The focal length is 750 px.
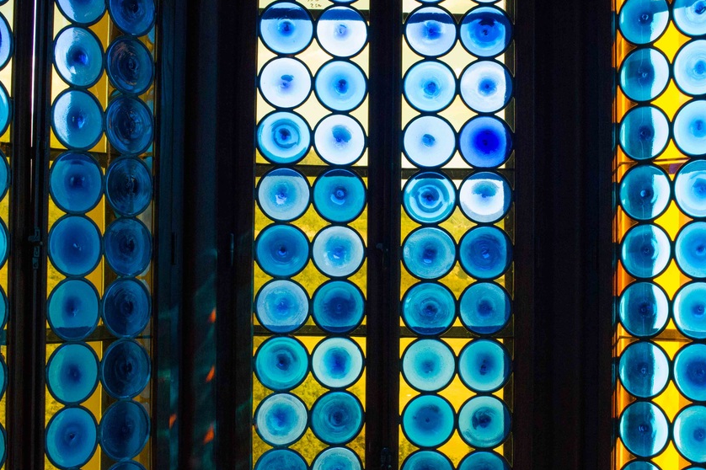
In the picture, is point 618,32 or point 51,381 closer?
point 51,381

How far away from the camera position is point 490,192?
10.9ft

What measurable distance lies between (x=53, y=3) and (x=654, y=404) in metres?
2.83

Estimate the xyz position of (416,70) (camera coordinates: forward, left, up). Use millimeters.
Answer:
(3379, -287, 741)

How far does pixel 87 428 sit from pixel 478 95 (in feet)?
6.94

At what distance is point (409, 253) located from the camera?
3336 mm

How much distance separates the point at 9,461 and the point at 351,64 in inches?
81.6

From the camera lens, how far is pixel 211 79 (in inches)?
129

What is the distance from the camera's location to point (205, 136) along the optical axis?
10.7 feet

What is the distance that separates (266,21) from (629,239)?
1865 millimetres

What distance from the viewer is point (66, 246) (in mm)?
2787

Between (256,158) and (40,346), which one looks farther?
(256,158)

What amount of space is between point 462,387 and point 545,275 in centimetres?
61

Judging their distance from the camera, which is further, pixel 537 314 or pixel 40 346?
pixel 537 314

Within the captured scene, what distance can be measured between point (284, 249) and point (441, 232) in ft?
2.30

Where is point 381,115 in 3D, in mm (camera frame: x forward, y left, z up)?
(3372, -127, 534)

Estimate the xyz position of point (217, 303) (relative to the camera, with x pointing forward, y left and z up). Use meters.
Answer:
(3.30, 0.59, -0.30)

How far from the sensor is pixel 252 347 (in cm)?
331

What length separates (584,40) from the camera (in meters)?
3.28

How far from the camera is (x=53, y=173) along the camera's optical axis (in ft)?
9.04

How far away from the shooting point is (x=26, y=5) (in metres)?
2.69
